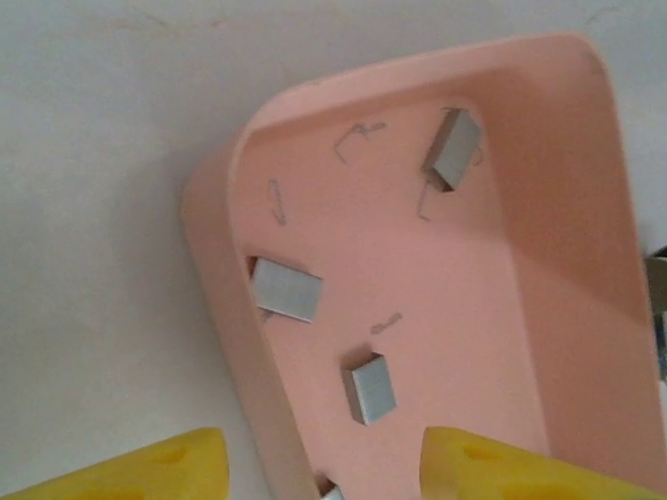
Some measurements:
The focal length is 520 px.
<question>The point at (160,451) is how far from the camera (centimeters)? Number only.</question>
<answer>7.9</answer>
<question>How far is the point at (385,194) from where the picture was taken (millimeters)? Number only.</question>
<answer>161</answer>
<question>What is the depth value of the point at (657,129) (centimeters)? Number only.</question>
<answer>26.9</answer>
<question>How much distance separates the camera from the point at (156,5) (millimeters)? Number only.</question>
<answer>121</answer>
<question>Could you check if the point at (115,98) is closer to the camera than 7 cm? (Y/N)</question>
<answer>N</answer>
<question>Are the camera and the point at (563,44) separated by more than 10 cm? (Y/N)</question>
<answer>Y</answer>
